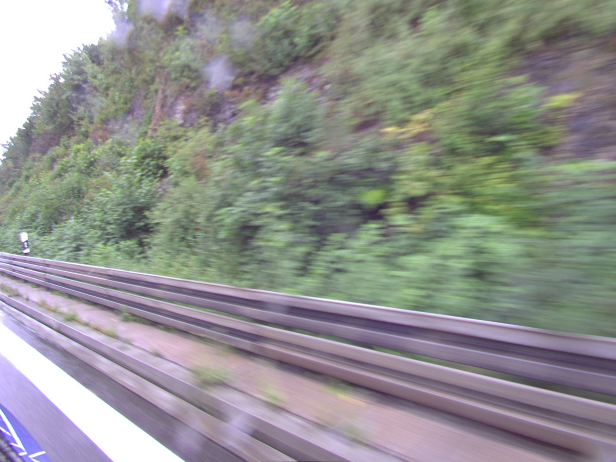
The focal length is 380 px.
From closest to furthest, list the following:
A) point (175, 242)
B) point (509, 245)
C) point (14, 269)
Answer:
point (509, 245)
point (175, 242)
point (14, 269)

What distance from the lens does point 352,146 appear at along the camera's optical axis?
6126mm

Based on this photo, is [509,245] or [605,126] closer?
[509,245]

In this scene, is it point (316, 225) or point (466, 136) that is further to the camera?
point (316, 225)

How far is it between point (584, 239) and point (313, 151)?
4.47 m

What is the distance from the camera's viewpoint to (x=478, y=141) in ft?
18.1

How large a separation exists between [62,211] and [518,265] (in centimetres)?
1583

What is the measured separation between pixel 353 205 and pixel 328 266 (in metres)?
1.35

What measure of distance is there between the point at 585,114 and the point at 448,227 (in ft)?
8.20

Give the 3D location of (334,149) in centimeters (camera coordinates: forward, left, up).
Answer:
(628, -44, 130)

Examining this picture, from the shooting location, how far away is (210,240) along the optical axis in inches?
320

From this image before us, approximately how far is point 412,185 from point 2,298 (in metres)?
9.52

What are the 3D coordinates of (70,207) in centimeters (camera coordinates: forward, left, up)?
(1467, 902, 86)

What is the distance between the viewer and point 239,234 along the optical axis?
6.81 metres

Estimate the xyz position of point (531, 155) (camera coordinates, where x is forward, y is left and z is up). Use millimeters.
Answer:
(5589, -3271, 1071)

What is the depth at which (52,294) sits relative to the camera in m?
8.73

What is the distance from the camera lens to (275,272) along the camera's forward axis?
6.00 m

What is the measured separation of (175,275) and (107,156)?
12047 millimetres

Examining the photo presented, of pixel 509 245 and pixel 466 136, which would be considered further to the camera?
pixel 466 136

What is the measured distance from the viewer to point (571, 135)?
5.35 metres

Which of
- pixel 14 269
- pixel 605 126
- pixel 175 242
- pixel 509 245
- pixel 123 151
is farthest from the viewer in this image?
pixel 123 151

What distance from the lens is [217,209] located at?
7581 millimetres

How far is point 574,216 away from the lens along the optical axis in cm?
496
